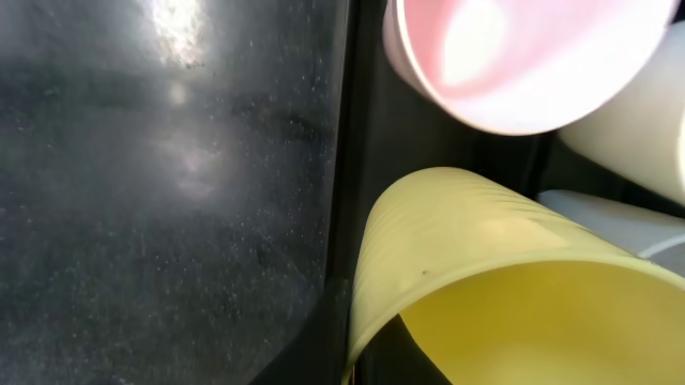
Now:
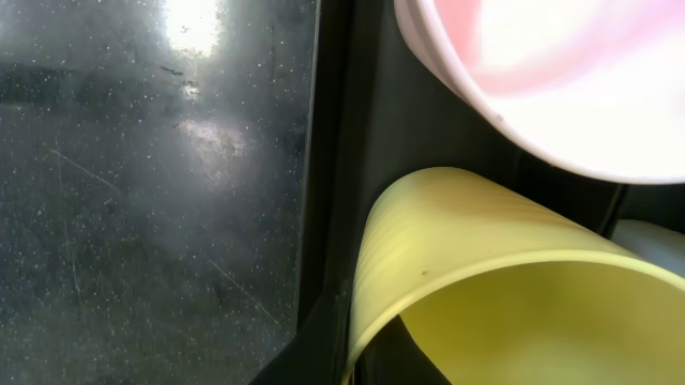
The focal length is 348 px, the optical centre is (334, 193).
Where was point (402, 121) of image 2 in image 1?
[404, 118]
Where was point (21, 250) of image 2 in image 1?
[101, 220]
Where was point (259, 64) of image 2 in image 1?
[303, 76]
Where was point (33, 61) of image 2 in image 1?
[135, 71]
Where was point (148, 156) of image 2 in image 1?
[214, 143]
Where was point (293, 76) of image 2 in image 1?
[327, 85]
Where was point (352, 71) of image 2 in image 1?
[369, 82]
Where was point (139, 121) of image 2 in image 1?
[210, 116]
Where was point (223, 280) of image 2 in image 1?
[263, 243]
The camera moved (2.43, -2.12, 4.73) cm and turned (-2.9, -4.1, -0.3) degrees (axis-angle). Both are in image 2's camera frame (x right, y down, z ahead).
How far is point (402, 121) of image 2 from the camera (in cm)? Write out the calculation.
Match in image 1: (404, 118)
Lens distortion: small
Without the rotation = (404, 118) rotated by (2.9, 4.1, 0.3) degrees = (432, 98)
Parallax in x = 432 - 402 = 30 px
Pixels from centre = 432 - 334 = 98 px
Depth = (focal length * move right - pixels from centre * move ahead) / parallax = (348 * 2.43 - 98 * 4.73) / 30 = (845.64 - 463.54) / 30 = 382.1 / 30 = 12.7 cm
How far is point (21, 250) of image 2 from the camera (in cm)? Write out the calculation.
Match in image 1: (101, 220)
Lens distortion: small
Without the rotation = (101, 220) rotated by (2.9, 4.1, 0.3) degrees = (136, 200)
Parallax in x = 136 - 21 = 115 px
Pixels from centre = 136 - 334 = -198 px
Depth = (focal length * move right - pixels from centre * move ahead) / parallax = (348 * 2.43 - (-198) * 4.73) / 115 = (845.64 - (-936.54)) / 115 = 1782.18 / 115 = 15.5 cm
